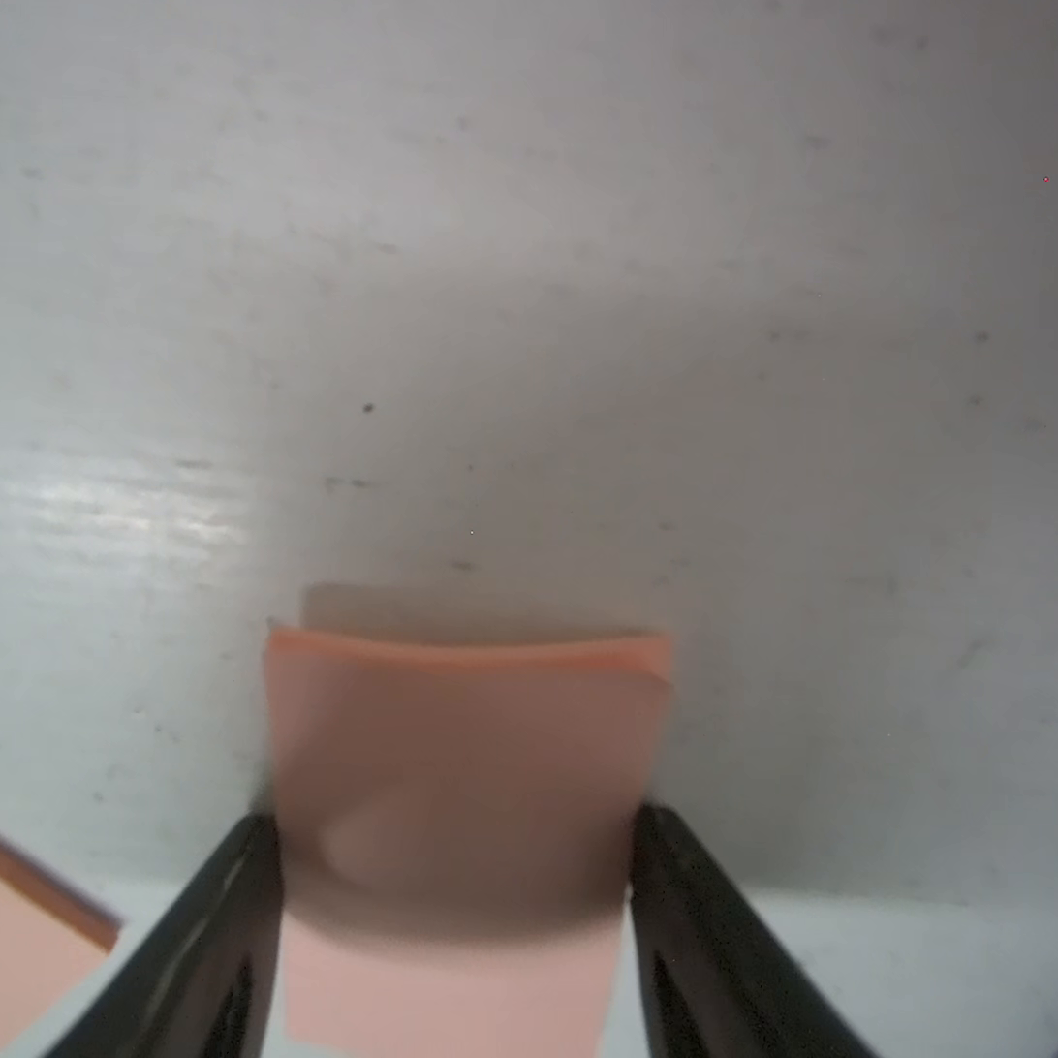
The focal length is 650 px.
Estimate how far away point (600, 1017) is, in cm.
9.8
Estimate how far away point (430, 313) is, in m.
0.061
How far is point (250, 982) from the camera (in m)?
0.083
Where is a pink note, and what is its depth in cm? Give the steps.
Location: (463, 764)
Edges: (282, 842), (629, 849)
Size in the image = √((629 − 282)² + (849 − 842)²) = 347 px
True size ≈ 4.5 cm
Distance = focal length × true size / size in the image = 650 × 4.5 / 347 = 8.4 cm
